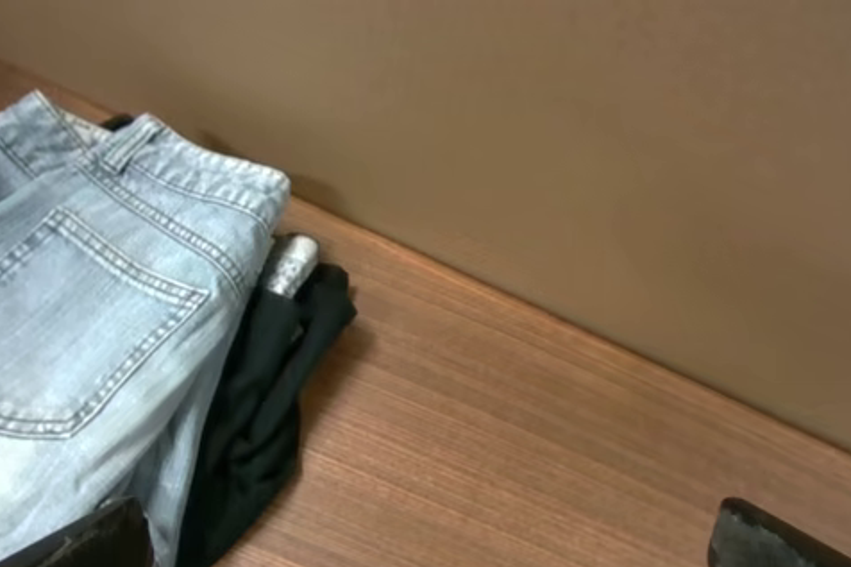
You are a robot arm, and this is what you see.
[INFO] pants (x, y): (33, 340)
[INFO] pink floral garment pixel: No pink floral garment in this image
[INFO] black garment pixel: (278, 387)
